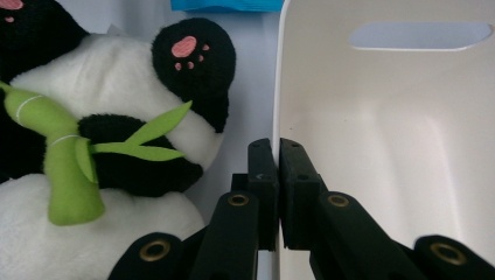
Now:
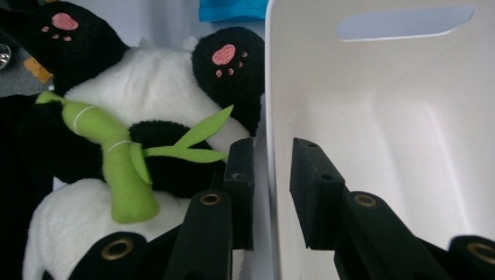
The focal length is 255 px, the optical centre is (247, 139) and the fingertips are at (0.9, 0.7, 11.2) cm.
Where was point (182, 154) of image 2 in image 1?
[134, 151]
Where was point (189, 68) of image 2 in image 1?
[149, 59]
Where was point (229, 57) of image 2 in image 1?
[189, 50]
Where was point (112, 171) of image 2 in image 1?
[52, 168]
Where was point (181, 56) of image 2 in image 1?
[144, 46]
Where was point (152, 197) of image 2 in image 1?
[97, 197]
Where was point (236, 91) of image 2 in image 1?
[196, 86]
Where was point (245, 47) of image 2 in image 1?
[207, 40]
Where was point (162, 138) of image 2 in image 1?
[114, 133]
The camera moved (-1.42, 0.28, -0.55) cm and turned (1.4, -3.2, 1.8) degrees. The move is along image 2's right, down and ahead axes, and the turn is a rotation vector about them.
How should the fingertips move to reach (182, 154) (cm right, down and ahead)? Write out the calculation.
Same point in image 1: (134, 151)
Lens distortion: small
Corrected for the turn = (134, 151) rotated by (-1.4, 3.2, -1.8) degrees = (151, 160)
Disparity in x = 151 - 182 = -31 px
Pixels from centre = 151 - 247 = -96 px
Depth = (focal length * move right - pixels from centre * move ahead) / disparity = (255 * (-1.42) - (-96) * (-0.55)) / (-31) = (-362.1 - 52.8) / (-31) = -414.9 / (-31) = 13.4 cm
Right of the camera = (x - centre x) * depth / focal length = (182 - 247) * 13.4 / 255 = -3.4 cm
Down from the camera = (y - centre y) * depth / focal length = (154 - 139) * 13.4 / 255 = 0.8 cm
From the fingertips = (right, down, depth) - fingertips = (-3.4, 0.8, 13.4) - (0.9, 0.7, 11.2) = (-4.3, 0.1, 2.2) cm
Would closing now pinch that exact spot? no
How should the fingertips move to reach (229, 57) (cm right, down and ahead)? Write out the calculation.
Same point in image 1: (189, 50)
Lens distortion: small
Corrected for the turn = (189, 50) rotated by (-1.4, 3.2, -1.8) degrees = (202, 59)
Disparity in x = 202 - 229 = -27 px
Pixels from centre = 202 - 247 = -45 px
Depth = (focal length * move right - pixels from centre * move ahead) / disparity = (255 * (-1.42) - (-45) * (-0.55)) / (-27) = (-362.1 - 24.75) / (-27) = -386.85 / (-27) = 14.3 cm
Right of the camera = (x - centre x) * depth / focal length = (229 - 247) * 14.3 / 255 = -1.0 cm
Down from the camera = (y - centre y) * depth / focal length = (57 - 139) * 14.3 / 255 = -4.6 cm
From the fingertips = (right, down, depth) - fingertips = (-1.0, -4.6, 14.3) - (0.9, 0.7, 11.2) = (-1.9, -5.3, 3.1) cm
Would closing now pinch that exact spot? no
